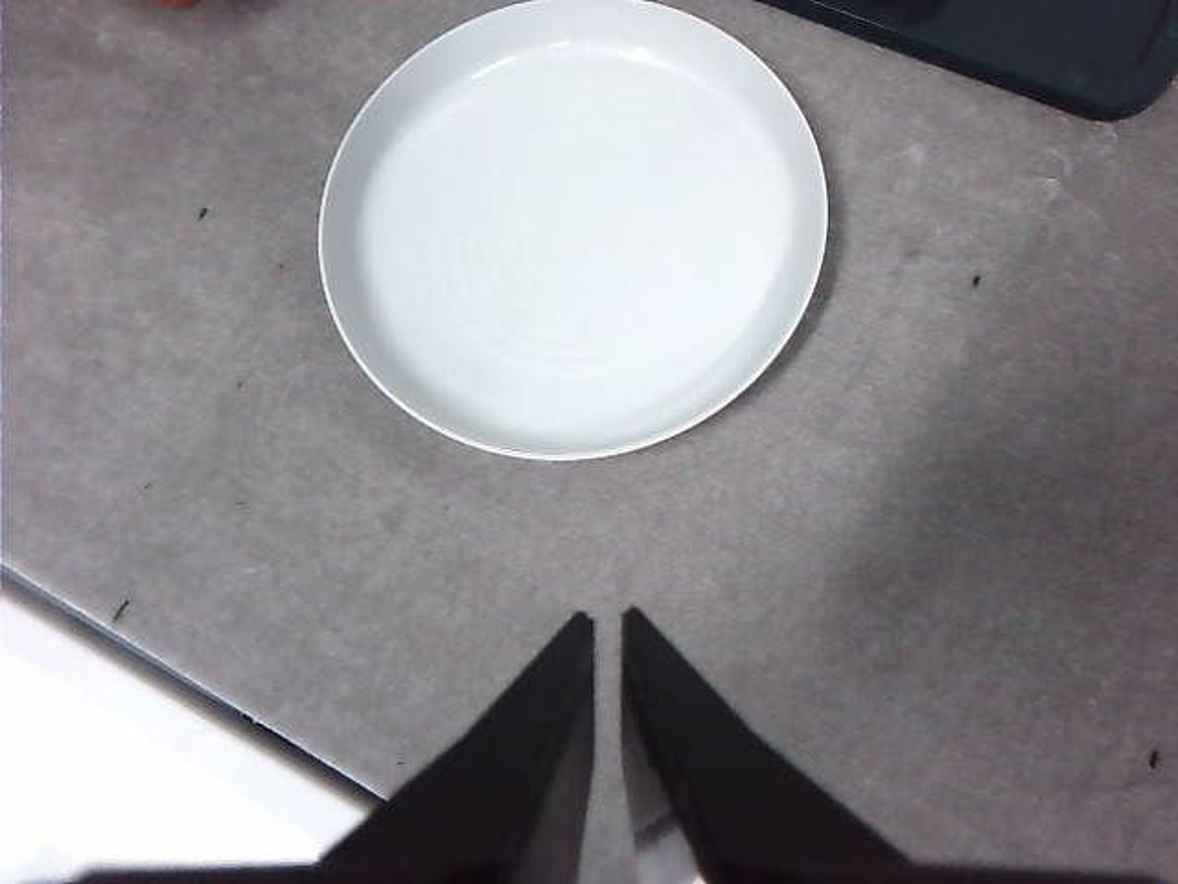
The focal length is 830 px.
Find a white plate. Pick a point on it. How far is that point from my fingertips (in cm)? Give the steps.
Where the fingertips would meet: at (610, 639), depth ~ 12.3 cm
White plate: at (575, 212), depth ~ 32.1 cm
Ahead = object depth - fingertip depth = 32.1 - 12.3 = 19.8 cm
Right of the fingertips ~ -1.2 cm
Down from the fingertips ~ -11.8 cm
Total distance = sqrt(ahead**2 + right**2 + down**2) = sqrt(19.8**2 + (-1.2)**2 + (-11.8)**2) = 23.1 cm
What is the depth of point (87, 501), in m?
0.313
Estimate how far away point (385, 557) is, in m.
0.297
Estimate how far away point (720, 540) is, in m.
0.287
